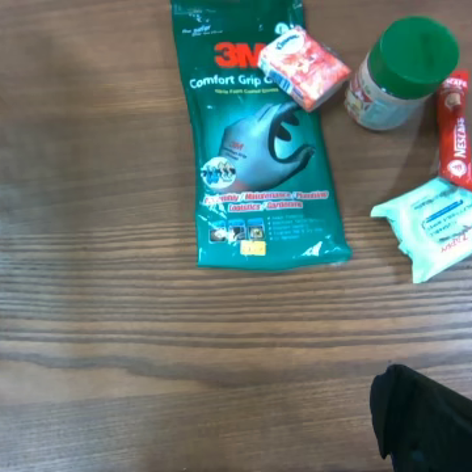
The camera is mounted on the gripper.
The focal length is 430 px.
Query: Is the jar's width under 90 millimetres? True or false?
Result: True
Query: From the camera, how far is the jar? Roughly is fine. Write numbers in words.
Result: Three hundred forty-six millimetres
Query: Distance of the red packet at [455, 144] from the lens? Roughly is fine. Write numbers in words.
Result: Three hundred eighty-two millimetres
